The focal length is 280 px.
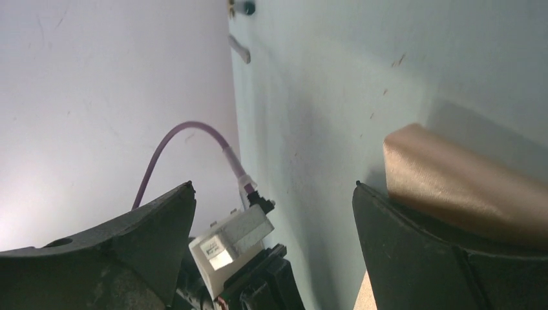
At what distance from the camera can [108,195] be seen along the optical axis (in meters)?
0.718

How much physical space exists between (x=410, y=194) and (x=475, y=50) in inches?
2.00

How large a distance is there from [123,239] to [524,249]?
0.337 feet

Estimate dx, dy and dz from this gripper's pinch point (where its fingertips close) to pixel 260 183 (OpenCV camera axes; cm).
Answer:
(-2.4, 3.0, 31.1)

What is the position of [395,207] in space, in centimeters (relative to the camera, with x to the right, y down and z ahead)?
(4.5, 2.0, 10.5)

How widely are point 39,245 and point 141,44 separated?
23.77 inches

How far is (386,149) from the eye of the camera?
10.8 cm

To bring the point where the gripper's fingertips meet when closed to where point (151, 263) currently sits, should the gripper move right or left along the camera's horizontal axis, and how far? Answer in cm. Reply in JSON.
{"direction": "left", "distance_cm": 4.1}

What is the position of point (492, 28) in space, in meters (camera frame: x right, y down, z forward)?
(0.058, -0.034, 0.074)

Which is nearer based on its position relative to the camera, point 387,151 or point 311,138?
point 387,151

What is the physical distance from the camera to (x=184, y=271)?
26.7 centimetres

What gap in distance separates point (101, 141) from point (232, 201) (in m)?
0.389

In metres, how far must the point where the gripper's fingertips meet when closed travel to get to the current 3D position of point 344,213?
0.057

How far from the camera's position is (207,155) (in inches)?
29.49

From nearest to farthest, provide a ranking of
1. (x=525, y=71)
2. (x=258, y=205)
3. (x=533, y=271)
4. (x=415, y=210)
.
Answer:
(x=533, y=271), (x=525, y=71), (x=415, y=210), (x=258, y=205)

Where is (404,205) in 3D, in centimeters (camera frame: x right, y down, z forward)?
(4.9, 1.9, 10.7)

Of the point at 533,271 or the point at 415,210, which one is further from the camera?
the point at 415,210

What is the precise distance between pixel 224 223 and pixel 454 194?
14.4 centimetres

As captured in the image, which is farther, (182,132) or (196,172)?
(196,172)

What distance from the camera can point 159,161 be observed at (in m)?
0.715

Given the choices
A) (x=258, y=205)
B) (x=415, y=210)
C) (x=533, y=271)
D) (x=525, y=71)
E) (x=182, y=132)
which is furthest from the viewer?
(x=182, y=132)

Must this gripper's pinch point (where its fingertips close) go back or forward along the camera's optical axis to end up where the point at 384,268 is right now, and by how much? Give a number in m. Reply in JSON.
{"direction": "back", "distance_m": 0.044}

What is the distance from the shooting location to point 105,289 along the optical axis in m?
0.069

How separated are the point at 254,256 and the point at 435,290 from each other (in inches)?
7.22

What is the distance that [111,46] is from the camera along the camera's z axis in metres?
0.551

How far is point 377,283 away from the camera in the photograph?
11.3 cm

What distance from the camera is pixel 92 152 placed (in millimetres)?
647
